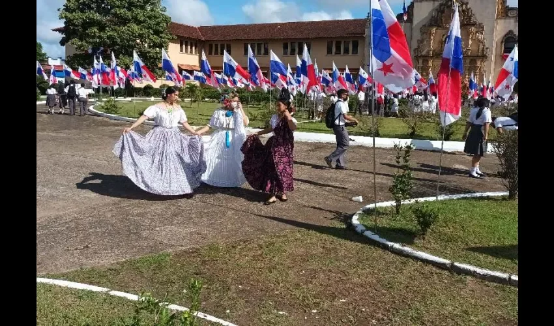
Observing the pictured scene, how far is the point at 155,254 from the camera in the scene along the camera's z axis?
4969 millimetres

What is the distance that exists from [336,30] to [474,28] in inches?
533

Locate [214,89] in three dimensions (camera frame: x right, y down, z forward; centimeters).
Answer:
(-583, -686, 4500)

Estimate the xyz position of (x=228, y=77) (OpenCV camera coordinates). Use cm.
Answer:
(-232, -410, 2302)

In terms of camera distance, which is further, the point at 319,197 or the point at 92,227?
the point at 319,197

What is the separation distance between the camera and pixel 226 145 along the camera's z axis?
318 inches

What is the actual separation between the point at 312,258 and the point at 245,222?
155 centimetres

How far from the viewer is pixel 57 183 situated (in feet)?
27.1

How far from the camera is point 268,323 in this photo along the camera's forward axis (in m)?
3.57

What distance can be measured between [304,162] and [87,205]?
567 centimetres

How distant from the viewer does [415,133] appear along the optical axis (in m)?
17.0

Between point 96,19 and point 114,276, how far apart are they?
40.0m

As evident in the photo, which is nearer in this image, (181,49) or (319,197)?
(319,197)

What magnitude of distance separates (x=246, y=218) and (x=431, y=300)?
9.78 feet

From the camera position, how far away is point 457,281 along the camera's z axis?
4516mm

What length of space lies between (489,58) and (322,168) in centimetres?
3747

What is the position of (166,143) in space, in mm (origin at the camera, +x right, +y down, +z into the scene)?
(-1667, -290, 7258)

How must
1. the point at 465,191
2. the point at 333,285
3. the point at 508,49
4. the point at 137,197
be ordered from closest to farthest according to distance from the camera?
the point at 333,285 < the point at 137,197 < the point at 465,191 < the point at 508,49

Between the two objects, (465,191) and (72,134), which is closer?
(465,191)

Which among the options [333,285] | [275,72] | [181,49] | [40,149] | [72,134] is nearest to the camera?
[333,285]

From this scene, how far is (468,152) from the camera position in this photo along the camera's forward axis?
977 centimetres

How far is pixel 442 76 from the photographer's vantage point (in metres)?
7.14

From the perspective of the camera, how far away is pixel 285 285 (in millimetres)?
4258
